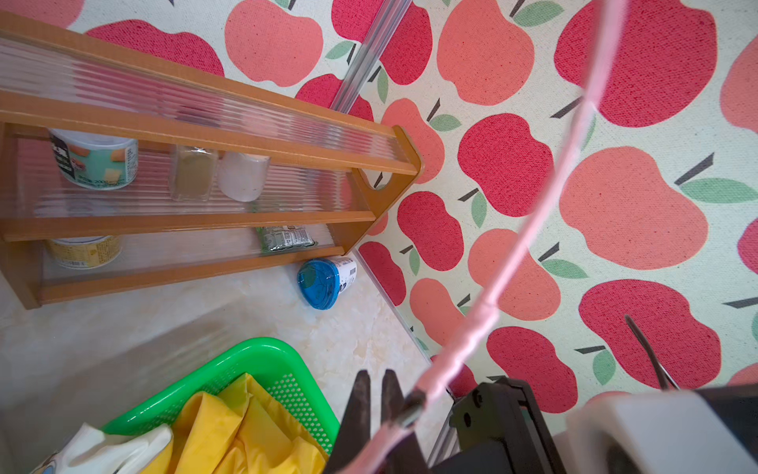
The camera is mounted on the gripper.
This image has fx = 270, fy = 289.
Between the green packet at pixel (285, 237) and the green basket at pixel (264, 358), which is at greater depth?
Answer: the green packet
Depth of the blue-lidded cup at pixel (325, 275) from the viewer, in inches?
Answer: 20.3 inches
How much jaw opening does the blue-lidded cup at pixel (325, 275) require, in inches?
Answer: 3.5 inches
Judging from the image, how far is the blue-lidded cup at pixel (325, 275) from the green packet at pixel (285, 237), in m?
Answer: 0.113 meters
